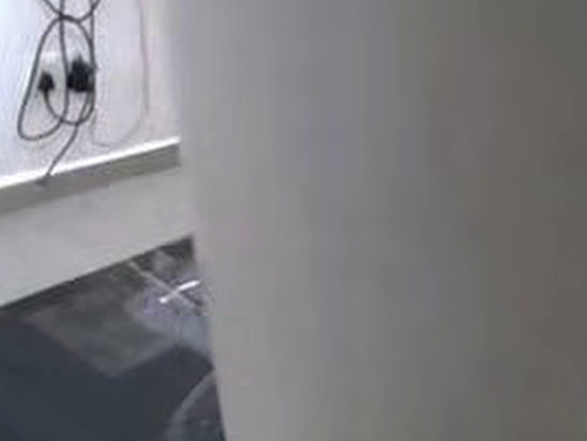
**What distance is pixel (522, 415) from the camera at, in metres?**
0.054 m

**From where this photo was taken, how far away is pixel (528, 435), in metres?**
0.054 m

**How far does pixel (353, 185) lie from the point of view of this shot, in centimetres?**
5.4 cm

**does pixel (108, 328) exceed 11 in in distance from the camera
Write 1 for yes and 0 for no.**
1

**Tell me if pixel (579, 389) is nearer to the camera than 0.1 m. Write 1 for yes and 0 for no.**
1

